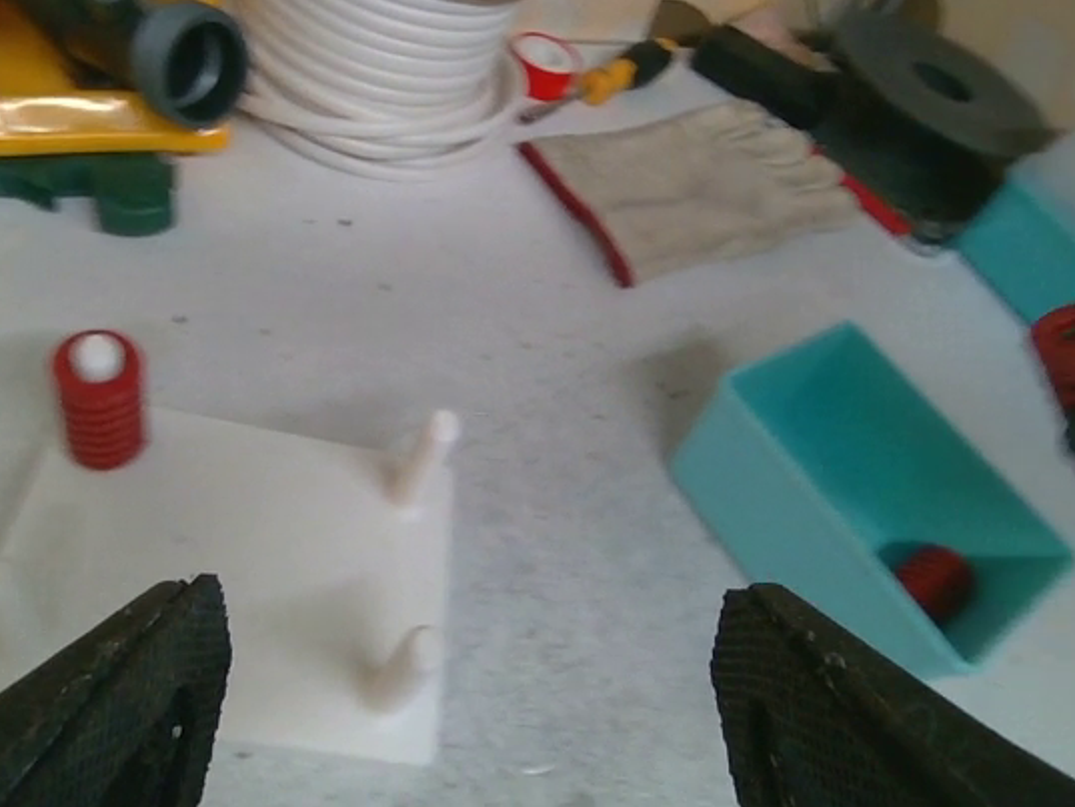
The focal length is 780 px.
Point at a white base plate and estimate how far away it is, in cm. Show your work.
Pixel: (331, 573)
Endpoints: (0, 550), (443, 606)
Size in pixels = √((443 − 0)² + (606 − 550)²) = 447 px
Real size ≈ 15.9 cm
Distance from the camera = focal length × real size / size in pixels = 780 × 15.9 / 447 = 27.7 cm
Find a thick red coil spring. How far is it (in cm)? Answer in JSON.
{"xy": [105, 415], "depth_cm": 26.6}
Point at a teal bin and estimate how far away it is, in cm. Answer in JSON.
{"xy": [843, 429], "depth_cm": 40.3}
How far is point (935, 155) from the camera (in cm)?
61.3
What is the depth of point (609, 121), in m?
0.562
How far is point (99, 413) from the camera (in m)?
0.266
